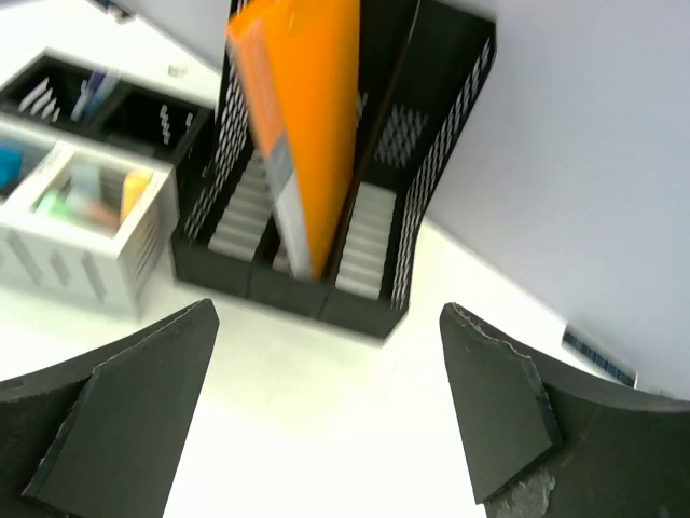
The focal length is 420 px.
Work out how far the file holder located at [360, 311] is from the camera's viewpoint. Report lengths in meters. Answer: Approximately 0.437 m.
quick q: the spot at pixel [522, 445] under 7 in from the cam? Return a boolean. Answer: True
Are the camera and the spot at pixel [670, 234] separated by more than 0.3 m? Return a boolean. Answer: True
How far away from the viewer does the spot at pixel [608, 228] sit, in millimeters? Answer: Approximately 509 mm.
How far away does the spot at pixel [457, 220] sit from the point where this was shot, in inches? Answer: Approximately 24.4 in.
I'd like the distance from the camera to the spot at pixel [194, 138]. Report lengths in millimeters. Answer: Approximately 430 mm.
